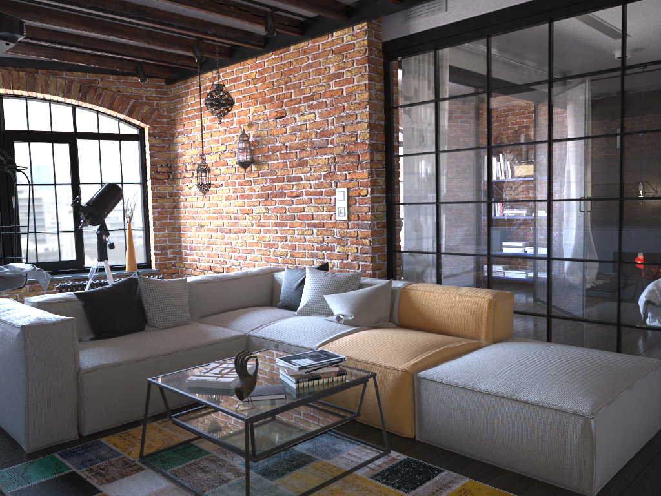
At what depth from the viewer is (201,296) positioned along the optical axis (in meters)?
4.34

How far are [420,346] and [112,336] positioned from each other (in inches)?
76.1

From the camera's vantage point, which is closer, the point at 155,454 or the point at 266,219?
the point at 155,454

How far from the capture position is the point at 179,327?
388cm

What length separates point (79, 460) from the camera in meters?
2.74

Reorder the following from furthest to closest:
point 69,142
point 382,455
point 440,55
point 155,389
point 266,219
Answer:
point 69,142 > point 266,219 > point 440,55 > point 155,389 > point 382,455

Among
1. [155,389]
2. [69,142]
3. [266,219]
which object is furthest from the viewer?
[69,142]

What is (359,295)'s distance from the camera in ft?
12.6

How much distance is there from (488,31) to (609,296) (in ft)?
6.22

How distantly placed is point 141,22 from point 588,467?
4.12 meters

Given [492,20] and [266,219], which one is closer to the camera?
[492,20]

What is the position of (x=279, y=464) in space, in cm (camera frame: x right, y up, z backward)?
(-23, -98, -265)

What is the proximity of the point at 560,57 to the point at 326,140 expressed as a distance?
1.90 metres

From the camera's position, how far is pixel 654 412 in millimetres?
2788

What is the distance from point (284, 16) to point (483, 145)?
1.95m

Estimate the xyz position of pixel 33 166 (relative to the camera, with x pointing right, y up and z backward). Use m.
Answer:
(-20.36, 5.81, -39.28)

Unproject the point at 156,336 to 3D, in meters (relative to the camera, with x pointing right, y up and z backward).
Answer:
(-1.09, -0.53, -3.60)

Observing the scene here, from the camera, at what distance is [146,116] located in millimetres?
6284

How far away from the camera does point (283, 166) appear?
16.9 feet

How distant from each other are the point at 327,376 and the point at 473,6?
278 centimetres

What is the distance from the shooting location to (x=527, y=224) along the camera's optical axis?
3778 millimetres

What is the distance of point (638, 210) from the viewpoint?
3301 millimetres
